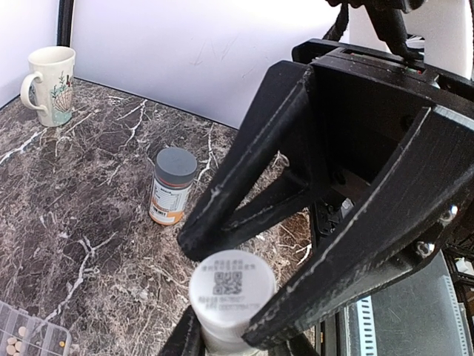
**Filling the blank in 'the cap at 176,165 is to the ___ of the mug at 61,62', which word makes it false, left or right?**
left

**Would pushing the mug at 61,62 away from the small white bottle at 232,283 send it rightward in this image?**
no

